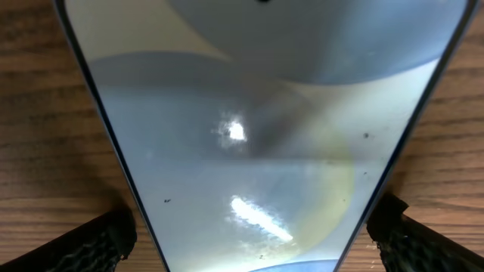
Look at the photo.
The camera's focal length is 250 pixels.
**Question:** State the gripper-frame displacement from the fingertips to the phone.
**Answer:** Right by 0.5 cm / up by 5.4 cm / back by 1.1 cm

